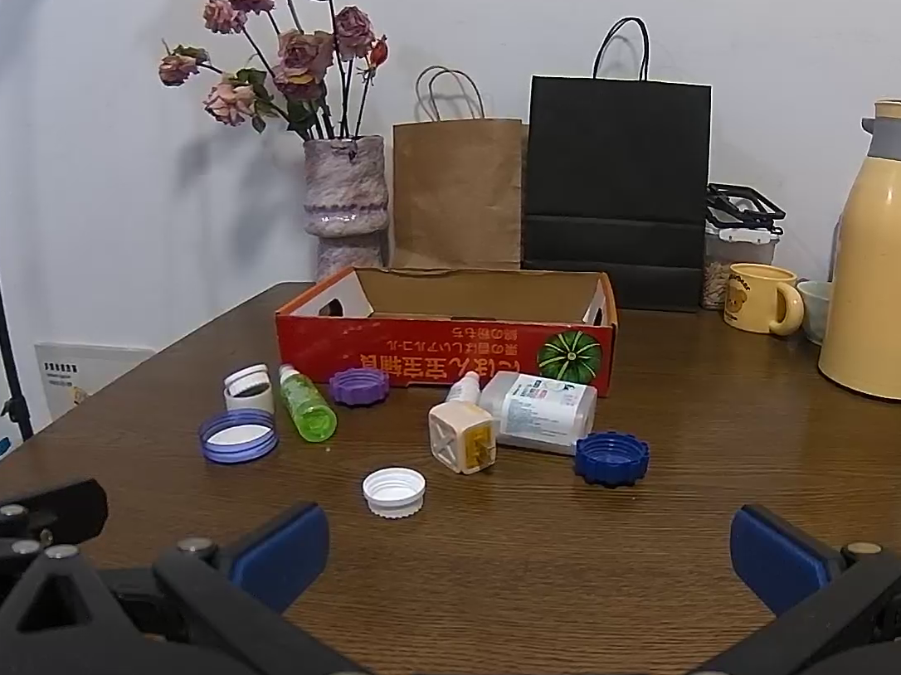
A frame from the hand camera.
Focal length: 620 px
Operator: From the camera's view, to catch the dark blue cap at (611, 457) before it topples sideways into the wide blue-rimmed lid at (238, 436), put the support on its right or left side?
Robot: Left.
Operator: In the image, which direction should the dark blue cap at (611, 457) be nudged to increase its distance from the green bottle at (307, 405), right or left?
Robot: Right.
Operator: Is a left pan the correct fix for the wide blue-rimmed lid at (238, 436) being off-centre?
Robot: Yes.
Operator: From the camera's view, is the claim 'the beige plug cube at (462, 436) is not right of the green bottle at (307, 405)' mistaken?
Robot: Yes.
